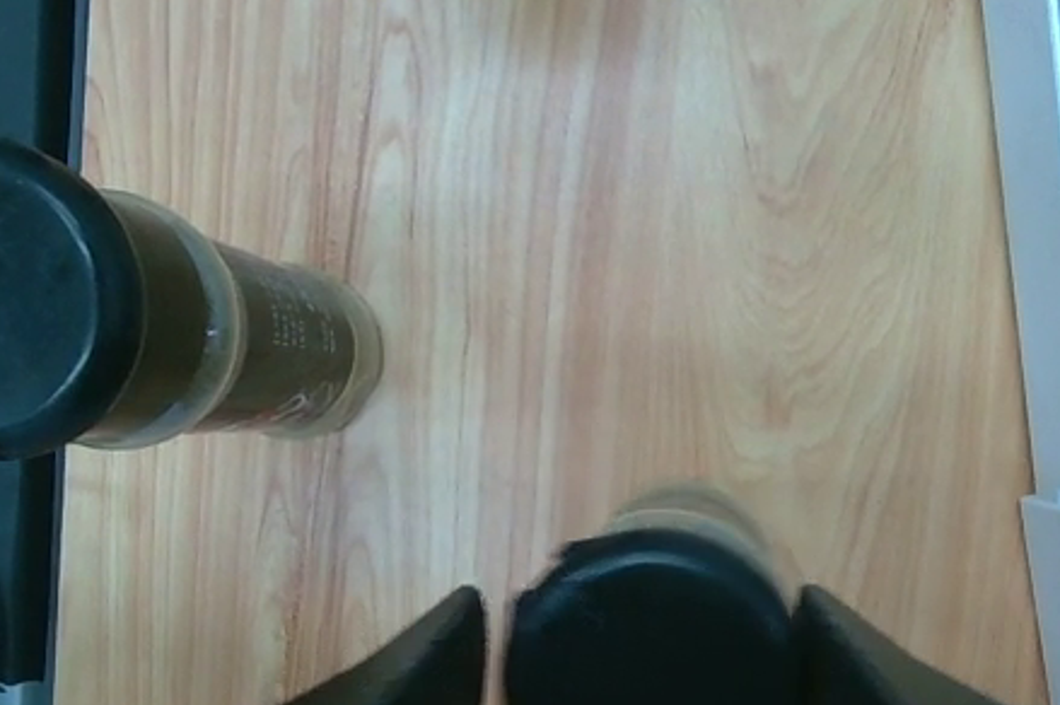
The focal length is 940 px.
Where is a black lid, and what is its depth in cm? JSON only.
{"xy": [15, 324], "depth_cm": 11.8}
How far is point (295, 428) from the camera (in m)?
0.206
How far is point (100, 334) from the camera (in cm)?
11.8
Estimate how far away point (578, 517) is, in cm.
22.4
